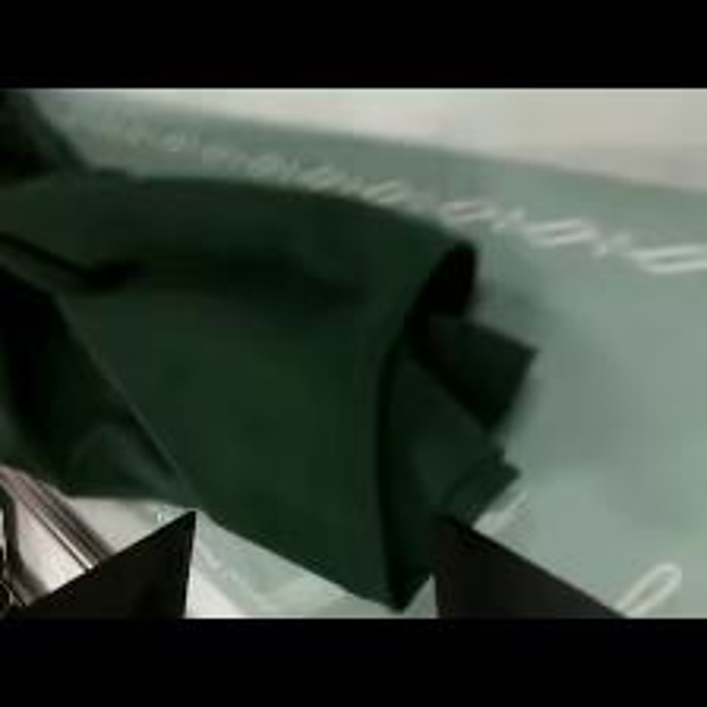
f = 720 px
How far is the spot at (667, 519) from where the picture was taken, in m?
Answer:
~0.221 m.
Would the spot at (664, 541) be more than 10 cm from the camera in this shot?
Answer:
Yep.
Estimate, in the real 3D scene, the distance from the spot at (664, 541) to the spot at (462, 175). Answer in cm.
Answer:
~13.3 cm.
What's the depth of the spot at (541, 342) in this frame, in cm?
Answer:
~23.6 cm.
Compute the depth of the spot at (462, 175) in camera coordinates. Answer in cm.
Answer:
~24.2 cm.
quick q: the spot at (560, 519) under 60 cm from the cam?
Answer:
Yep.
